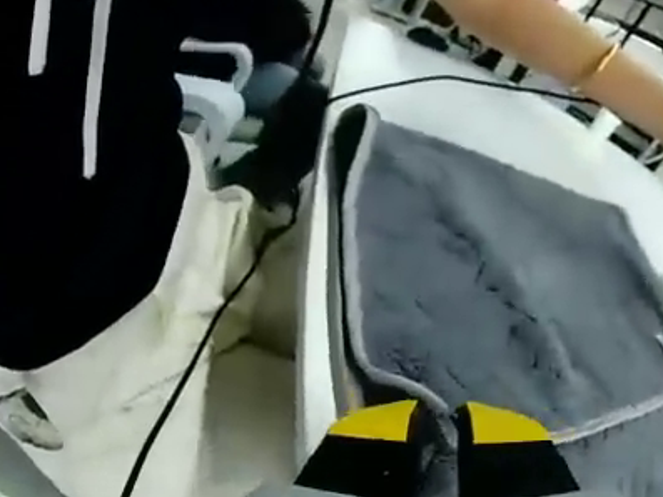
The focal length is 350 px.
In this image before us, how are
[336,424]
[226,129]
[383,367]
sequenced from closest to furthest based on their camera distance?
[336,424], [383,367], [226,129]

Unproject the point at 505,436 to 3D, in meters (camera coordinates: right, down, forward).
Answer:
(0.044, 0.052, 0.078)

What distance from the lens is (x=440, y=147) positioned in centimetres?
26.4

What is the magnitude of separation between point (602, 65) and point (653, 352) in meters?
0.250

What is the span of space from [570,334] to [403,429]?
0.460ft

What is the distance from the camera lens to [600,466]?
4.31 inches

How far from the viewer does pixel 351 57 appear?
421mm

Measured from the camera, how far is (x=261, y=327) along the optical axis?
349mm

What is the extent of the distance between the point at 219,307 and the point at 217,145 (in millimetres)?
238

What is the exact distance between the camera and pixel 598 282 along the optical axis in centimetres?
21.2

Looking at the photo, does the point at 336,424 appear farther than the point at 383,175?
No

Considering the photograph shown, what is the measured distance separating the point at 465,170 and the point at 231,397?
26.7 cm

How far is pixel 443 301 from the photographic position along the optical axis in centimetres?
16.0

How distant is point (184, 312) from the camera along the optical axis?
270 mm

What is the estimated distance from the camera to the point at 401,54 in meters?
0.526

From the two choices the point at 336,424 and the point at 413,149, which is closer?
the point at 336,424

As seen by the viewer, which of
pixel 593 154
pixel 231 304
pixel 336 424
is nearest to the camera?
pixel 336 424

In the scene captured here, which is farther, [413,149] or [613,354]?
[413,149]

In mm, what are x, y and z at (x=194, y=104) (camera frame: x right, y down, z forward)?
(-185, -177, 404)

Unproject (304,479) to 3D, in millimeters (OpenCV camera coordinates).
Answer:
(-9, 52, 68)

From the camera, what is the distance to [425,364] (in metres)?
0.133

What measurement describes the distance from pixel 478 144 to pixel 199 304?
321 millimetres

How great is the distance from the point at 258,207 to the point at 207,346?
0.181 m
